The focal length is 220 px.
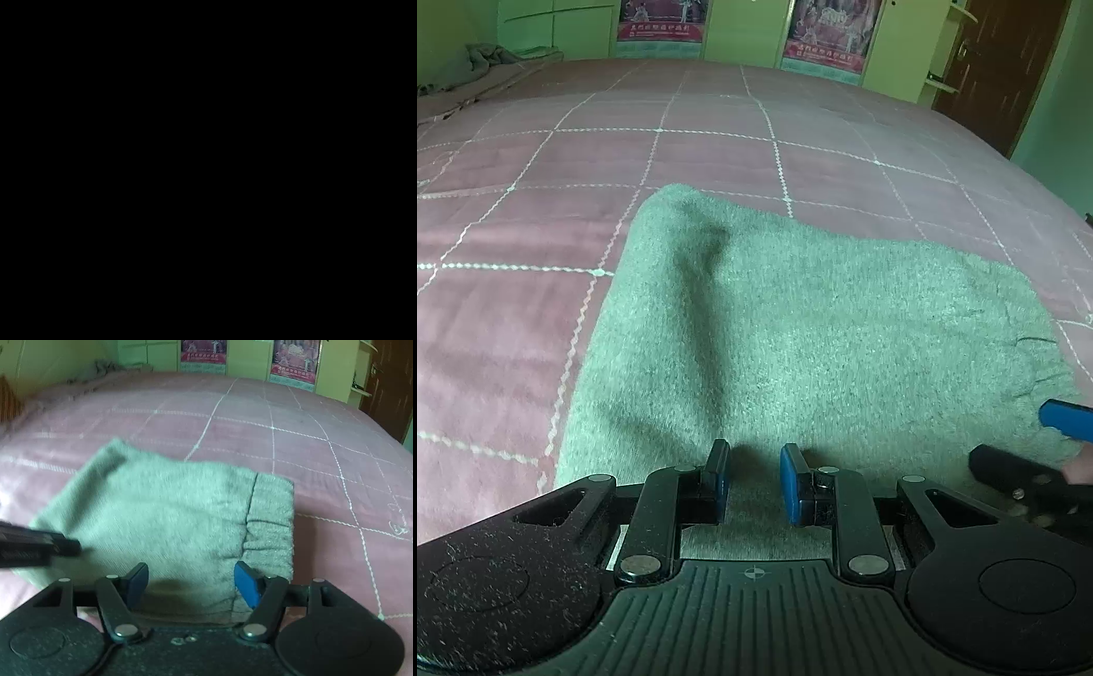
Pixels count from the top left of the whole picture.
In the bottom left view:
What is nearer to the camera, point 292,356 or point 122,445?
point 122,445

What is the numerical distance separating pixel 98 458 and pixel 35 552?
0.198 metres

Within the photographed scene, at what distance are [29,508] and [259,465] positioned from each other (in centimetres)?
38.7

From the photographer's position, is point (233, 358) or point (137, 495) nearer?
point (137, 495)

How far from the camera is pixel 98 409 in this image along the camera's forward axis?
1.907 ft

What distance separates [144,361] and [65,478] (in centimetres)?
180.5

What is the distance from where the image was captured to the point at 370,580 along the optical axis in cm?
20.4

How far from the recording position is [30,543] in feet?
0.388

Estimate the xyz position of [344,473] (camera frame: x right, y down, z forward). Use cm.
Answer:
(28.2, -7.2, 37.6)

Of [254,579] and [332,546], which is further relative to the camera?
[332,546]

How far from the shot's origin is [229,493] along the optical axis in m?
0.241

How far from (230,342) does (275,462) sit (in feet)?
5.165

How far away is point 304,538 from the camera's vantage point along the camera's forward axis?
0.251 m

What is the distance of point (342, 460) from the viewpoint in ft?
1.352

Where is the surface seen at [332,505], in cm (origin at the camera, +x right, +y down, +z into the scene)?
(19.8, -0.6, 30.3)

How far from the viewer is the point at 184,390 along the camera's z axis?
752 mm

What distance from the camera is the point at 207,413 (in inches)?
21.25

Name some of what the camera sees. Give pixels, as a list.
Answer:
- elastic waistband (270,522)
